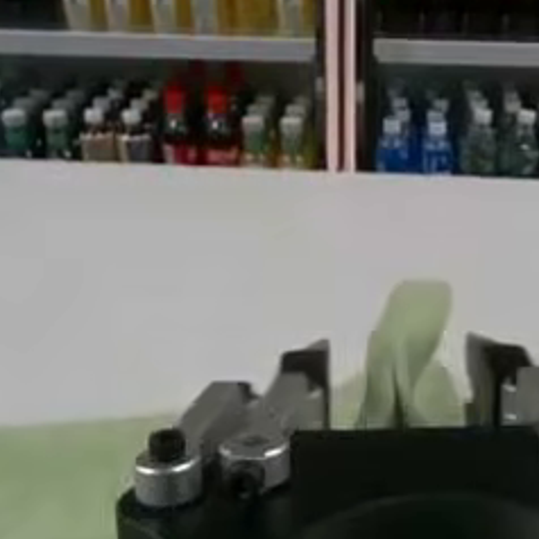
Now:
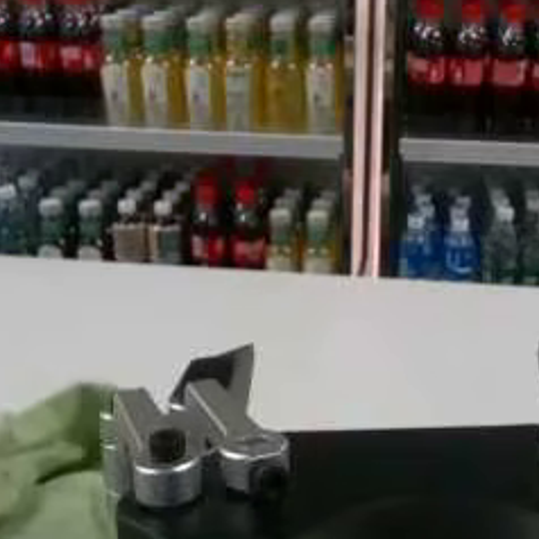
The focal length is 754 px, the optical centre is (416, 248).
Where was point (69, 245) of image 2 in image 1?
[36, 157]
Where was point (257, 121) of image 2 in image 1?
[225, 23]
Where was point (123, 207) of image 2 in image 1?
[90, 116]
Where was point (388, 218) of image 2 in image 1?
[363, 124]
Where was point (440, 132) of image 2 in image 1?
[415, 32]
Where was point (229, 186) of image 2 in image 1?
[199, 93]
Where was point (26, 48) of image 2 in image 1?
out of view
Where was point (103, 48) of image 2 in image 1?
out of view
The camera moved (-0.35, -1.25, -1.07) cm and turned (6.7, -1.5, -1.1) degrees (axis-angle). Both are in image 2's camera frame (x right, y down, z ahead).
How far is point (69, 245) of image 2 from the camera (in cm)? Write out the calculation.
Same point in image 1: (36, 157)
Lens distortion: small
Corrected for the turn = (36, 157) rotated by (-6.7, 1.5, 1.1) degrees = (64, 239)
Disparity in y = 239 − 245 = -6 px, too small to triangulate
Depth by eye ≈ 144.1 cm
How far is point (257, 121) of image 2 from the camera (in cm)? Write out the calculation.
Same point in image 1: (225, 23)
Lens distortion: small
Corrected for the turn = (225, 23) rotated by (-6.7, 1.5, 1.1) degrees = (254, 114)
Disparity in y = 114 − 121 = -7 px, too small to triangulate
Depth by eye ≈ 136.4 cm
